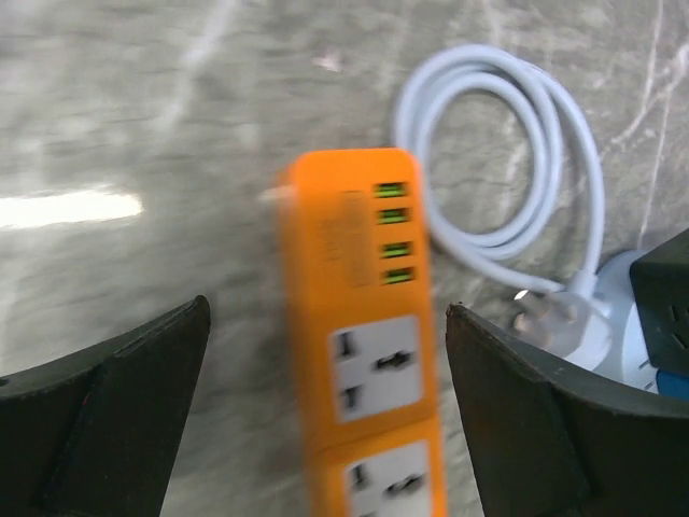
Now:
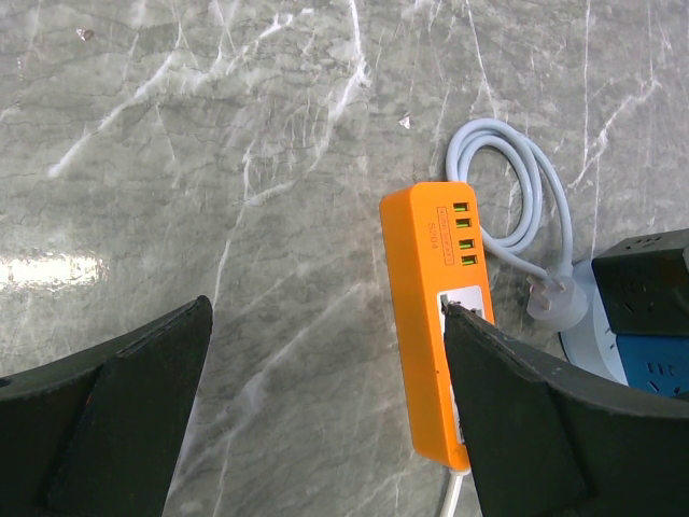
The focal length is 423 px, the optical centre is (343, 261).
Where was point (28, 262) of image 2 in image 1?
out of view
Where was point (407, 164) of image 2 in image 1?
[329, 129]
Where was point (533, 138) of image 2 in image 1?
[558, 70]
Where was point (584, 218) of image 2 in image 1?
[633, 188]
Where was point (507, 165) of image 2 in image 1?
[509, 117]
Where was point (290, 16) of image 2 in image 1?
out of view
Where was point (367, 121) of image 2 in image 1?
[257, 64]
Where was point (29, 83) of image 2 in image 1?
out of view
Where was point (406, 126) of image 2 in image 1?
[330, 67]
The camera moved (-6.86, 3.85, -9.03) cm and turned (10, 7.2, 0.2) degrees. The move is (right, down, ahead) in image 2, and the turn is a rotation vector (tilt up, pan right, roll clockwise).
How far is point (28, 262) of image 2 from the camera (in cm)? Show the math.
Match in image 1: out of view, so can't triangulate
Depth ≈ 16.8 cm
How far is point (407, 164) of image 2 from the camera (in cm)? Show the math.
Match in image 1: (329, 129)
Lens distortion: small
Corrected for the turn = (329, 129) rotated by (-10, -7.2, -0.2) degrees = (276, 206)
Shift in x = 276 - 407 = -131 px
Pixels from centre = 276 - 343 = -67 px
Depth = (focal length · move right - pixels from centre · move ahead) / shift = (423 · (-6.86) - (-67) · (-9.03)) / (-131) = (-2901.78 - 605.01) / (-131) = -3506.79 / (-131) = 26.8 cm
